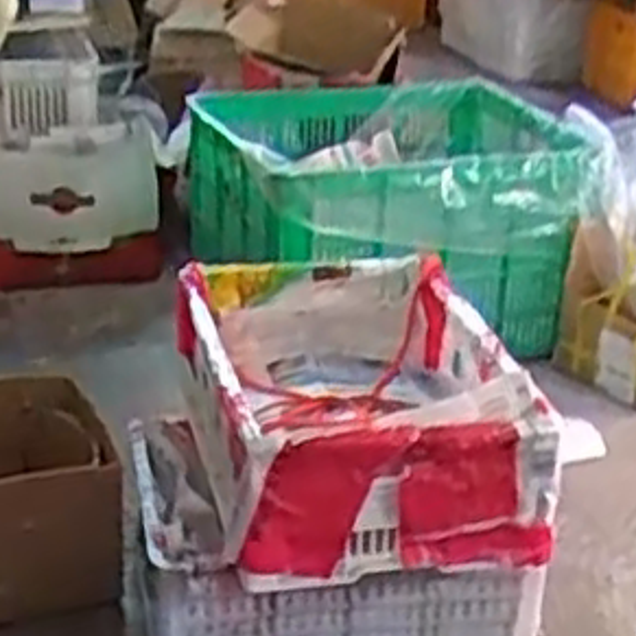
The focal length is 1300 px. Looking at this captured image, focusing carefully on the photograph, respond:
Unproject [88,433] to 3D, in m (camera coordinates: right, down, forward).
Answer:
(-0.316, 0.160, 1.800)

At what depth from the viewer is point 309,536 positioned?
130.7 centimetres

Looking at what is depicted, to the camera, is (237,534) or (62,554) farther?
(62,554)

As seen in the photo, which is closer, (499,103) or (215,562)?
(215,562)

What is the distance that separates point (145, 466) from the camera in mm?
1539

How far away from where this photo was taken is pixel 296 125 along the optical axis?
227.0 cm

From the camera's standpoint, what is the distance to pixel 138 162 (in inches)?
102.66

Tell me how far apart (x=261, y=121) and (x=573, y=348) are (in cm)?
65.9

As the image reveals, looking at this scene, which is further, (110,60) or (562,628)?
(110,60)

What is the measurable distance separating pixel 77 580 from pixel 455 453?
0.534 metres

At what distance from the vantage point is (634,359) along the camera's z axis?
2.104 meters

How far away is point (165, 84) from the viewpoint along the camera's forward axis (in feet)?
8.687

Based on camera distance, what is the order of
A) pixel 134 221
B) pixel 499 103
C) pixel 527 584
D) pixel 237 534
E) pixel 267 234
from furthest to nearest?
pixel 134 221 → pixel 499 103 → pixel 267 234 → pixel 527 584 → pixel 237 534

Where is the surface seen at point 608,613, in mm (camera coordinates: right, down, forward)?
(374, 379, 1644)

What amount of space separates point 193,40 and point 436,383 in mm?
1366

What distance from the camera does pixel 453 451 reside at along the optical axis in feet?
4.209

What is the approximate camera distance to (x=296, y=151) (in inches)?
88.84

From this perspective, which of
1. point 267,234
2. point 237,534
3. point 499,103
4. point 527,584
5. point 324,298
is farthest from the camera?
point 499,103

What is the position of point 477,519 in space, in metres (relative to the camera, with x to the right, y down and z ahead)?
(0.166, 0.209, 1.342)

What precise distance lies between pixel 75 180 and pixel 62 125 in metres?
0.125

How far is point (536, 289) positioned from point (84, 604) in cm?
98.9

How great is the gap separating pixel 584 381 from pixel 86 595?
3.358 ft

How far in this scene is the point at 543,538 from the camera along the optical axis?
54.49 inches
